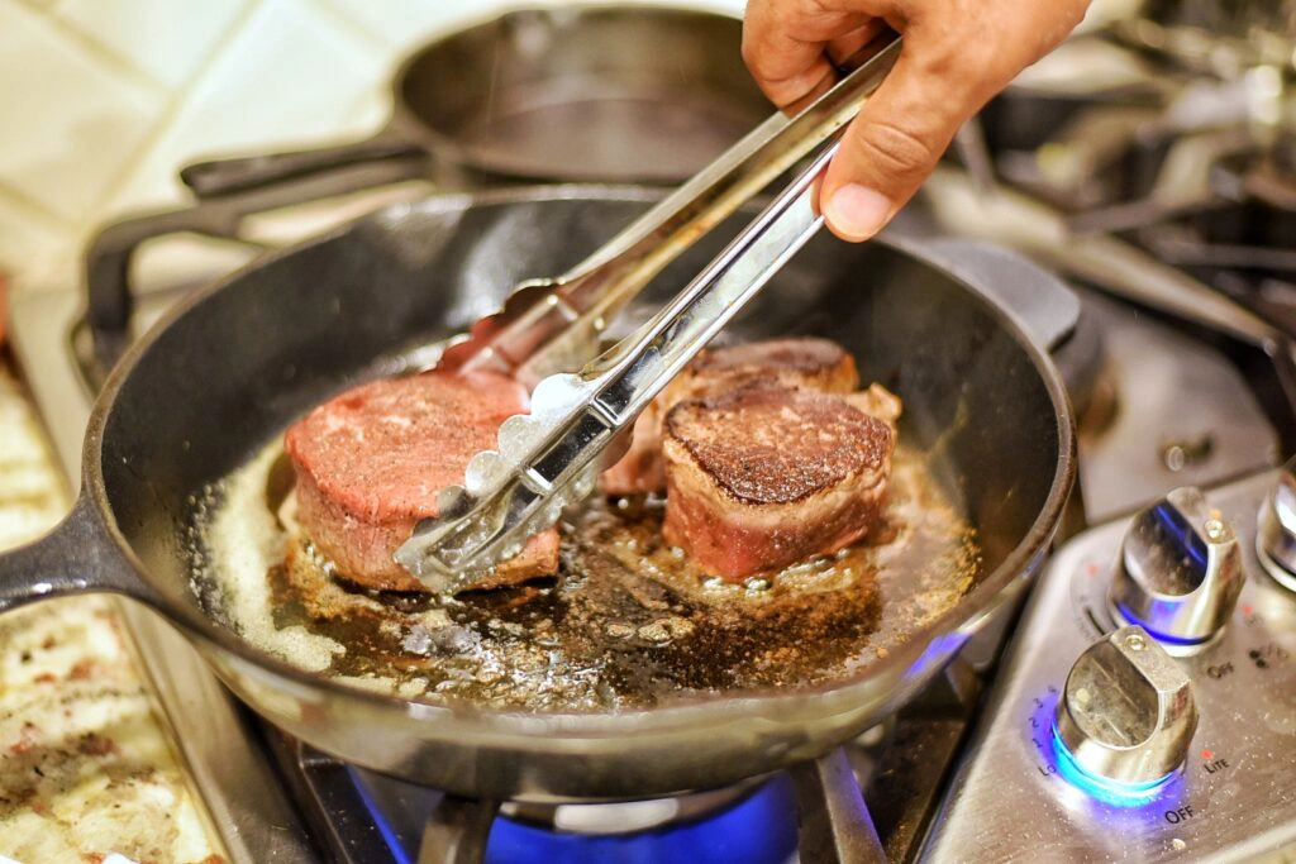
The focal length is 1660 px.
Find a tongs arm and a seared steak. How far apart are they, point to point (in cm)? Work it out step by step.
Tongs arm: at (610, 387), depth ~ 49.2 cm
Seared steak: at (398, 471), depth ~ 52.6 cm
Gap in the image plane ~ 7.2 cm
Depth gap = 52.6 - 49.2 = 3.4 cm
Distance = sqrt(gap in the image plane**2 + depth gap**2) = sqrt(7.2**2 + 3.4**2) = 8.0 cm
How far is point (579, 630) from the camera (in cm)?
50.6
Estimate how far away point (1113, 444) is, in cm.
60.4
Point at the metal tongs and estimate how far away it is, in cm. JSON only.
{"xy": [641, 358], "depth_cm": 49.4}
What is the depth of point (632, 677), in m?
0.489
